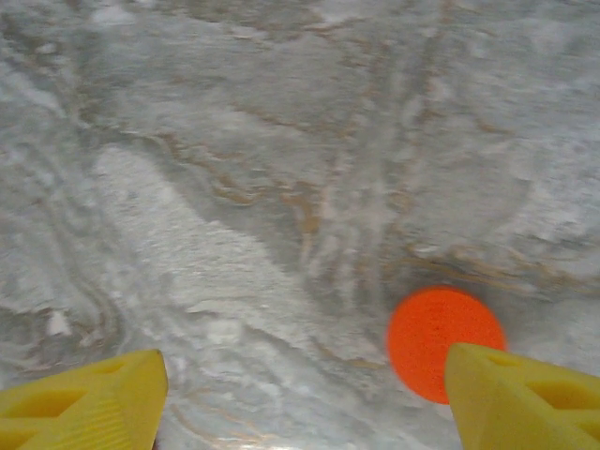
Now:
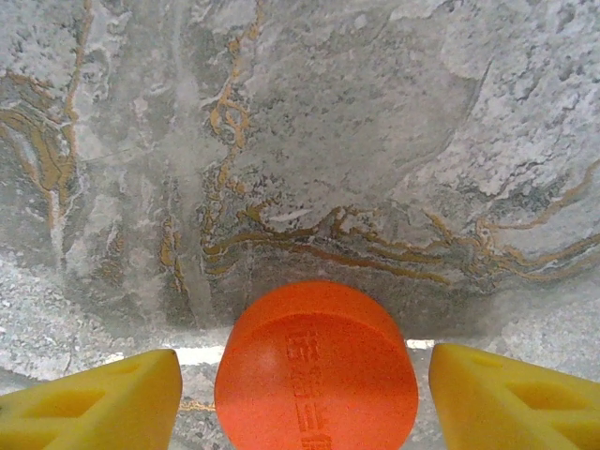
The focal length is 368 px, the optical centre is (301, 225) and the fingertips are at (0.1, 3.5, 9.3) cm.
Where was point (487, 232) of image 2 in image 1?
[548, 262]
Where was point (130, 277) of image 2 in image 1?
[338, 280]
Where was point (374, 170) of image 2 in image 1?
[475, 225]
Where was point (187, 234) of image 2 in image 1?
[372, 257]
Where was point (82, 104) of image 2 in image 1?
[328, 193]
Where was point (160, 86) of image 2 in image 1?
[366, 185]
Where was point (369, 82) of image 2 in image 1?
[471, 183]
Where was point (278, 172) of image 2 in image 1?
[423, 226]
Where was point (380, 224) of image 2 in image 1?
[480, 255]
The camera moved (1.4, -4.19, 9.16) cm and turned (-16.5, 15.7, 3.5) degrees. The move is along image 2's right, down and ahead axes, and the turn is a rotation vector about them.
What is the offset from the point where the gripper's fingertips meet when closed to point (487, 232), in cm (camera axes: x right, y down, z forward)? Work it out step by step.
Same point in image 1: (548, 262)
Lens distortion: small
Without the rotation = (548, 262) rotated by (16.5, -15.7, -3.5) degrees = (423, 146)
Parallax in y = 146 - 232 = -86 px
Pixels from centre = 146 - 225 = -79 px
Depth = (focal length * move down - pixels from centre * move ahead) / parallax = (368 * (-4.19) - (-79) * 9.16) / (-86) = (-1541.92 - (-723.64)) / (-86) = -818.28 / (-86) = 9.5 cm
Right of the camera = (x - centre x) * depth / focal length = (487 - 301) * 9.5 / 368 = 4.8 cm
Down from the camera = (y - centre y) * depth / focal length = (232 - 225) * 9.5 / 368 = 0.2 cm
Offset = (right, down, depth) - fingertips = (4.8, 0.2, 9.5) - (0.1, 3.5, 9.3) = (4.7, -3.3, 0.2) cm
Between the fingers? no
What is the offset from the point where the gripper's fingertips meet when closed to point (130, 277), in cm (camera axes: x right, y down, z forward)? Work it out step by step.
Same point in image 1: (338, 280)
Lens distortion: small
Without the rotation = (338, 280) rotated by (16.5, -15.7, -3.5) degrees = (236, 173)
Parallax in x = 236 - 130 = 106 px
Pixels from centre = 236 - 301 = -65 px
Depth = (focal length * move right - pixels from centre * move ahead) / parallax = (368 * 1.4 - (-65) * 9.16) / 106 = (515.2 - (-595.4)) / 106 = 1110.6 / 106 = 10.5 cm
Right of the camera = (x - centre x) * depth / focal length = (130 - 301) * 10.5 / 368 = -4.9 cm
Down from the camera = (y - centre y) * depth / focal length = (277 - 225) * 10.5 / 368 = 1.5 cm
Offset = (right, down, depth) - fingertips = (-4.9, 1.5, 10.5) - (0.1, 3.5, 9.3) = (-5.0, -2.0, 1.2) cm
Between the fingers? no
